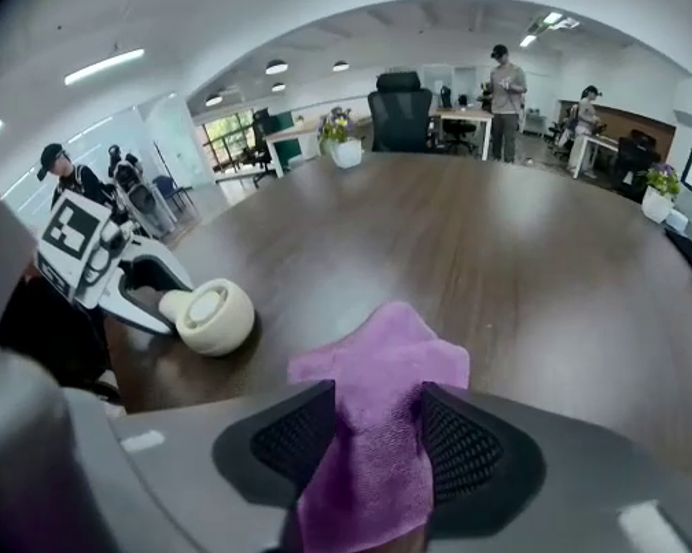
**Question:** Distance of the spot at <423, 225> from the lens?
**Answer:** Approximately 27.3 cm.

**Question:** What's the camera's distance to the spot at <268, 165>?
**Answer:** About 334.0 cm.

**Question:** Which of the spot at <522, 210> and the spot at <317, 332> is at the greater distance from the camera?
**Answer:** The spot at <522, 210> is the farther one.

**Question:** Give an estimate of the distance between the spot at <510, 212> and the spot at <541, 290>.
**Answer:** Roughly 17.1 cm in a straight line.

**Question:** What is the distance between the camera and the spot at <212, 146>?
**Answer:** It's 421.8 cm away.

